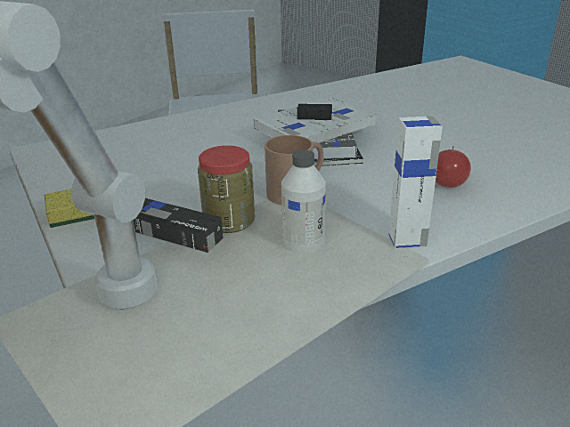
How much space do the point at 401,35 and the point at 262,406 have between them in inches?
69.63

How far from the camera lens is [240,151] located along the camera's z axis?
0.85 metres

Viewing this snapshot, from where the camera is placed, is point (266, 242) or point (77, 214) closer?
point (266, 242)

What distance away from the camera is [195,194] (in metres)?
0.98

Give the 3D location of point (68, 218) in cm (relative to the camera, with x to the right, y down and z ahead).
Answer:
(-34.1, 0.8, 89.2)

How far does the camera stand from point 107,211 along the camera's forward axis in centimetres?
64.3

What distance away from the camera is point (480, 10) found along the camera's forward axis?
1.96 meters

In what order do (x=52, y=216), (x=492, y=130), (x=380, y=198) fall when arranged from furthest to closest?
(x=492, y=130) → (x=380, y=198) → (x=52, y=216)

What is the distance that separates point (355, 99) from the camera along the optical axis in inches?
54.47

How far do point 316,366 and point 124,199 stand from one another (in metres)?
1.32

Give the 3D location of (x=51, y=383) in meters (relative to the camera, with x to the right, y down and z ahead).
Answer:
(-0.251, 0.183, 0.610)

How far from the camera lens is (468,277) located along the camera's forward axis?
2.22 m

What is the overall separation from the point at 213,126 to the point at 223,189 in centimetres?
45.8

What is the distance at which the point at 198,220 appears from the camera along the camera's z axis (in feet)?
2.70

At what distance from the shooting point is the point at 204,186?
2.724 ft

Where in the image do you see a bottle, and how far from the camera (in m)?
(303, 205), 0.773 m

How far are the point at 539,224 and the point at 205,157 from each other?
1.724ft

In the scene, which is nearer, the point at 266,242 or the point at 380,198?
the point at 266,242
